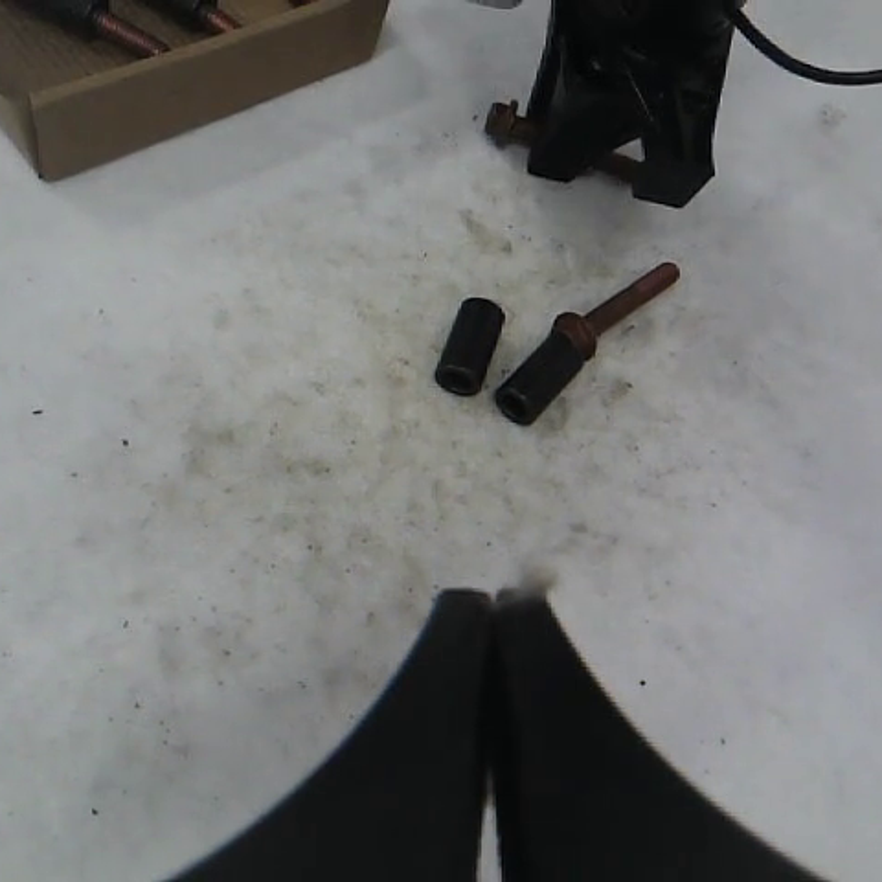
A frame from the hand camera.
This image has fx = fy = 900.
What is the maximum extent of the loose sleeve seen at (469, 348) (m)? Roughly 0.037 meters.
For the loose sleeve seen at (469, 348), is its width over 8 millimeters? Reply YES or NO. YES.
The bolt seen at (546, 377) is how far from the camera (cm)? Roughly 32.8 centimeters.
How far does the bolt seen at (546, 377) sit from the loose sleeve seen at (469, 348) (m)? Roughly 0.030 meters.
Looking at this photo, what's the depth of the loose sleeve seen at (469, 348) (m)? Roughly 0.324 meters.
